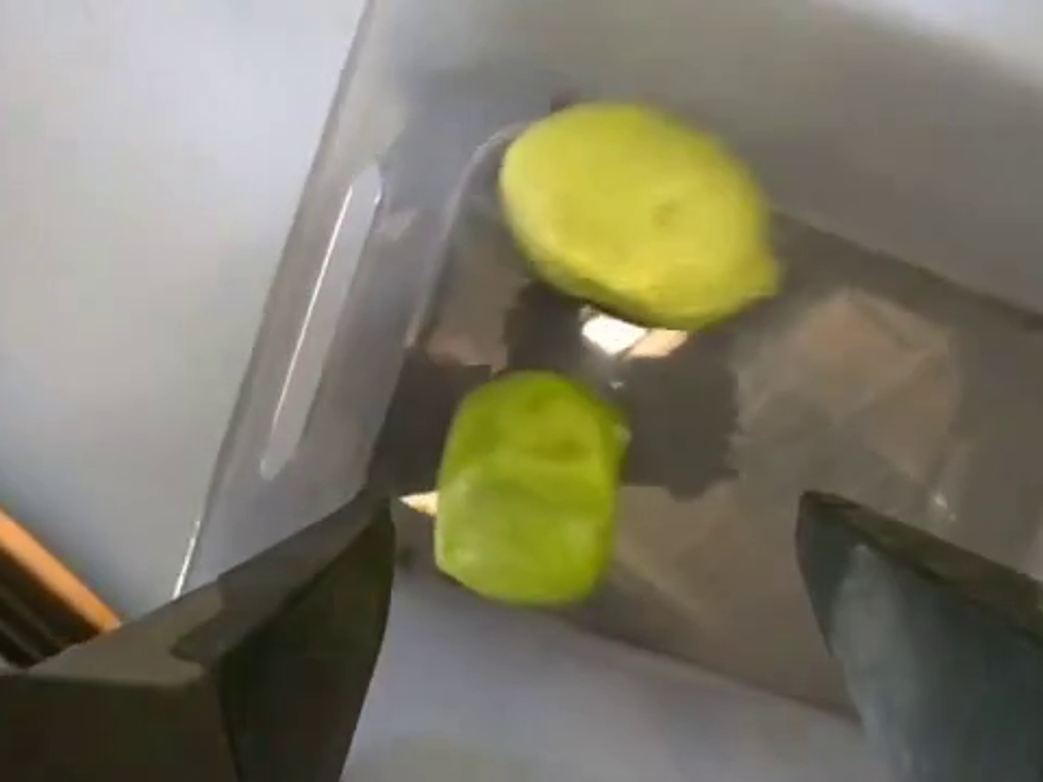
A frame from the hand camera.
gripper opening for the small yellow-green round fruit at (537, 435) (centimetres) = 3.4
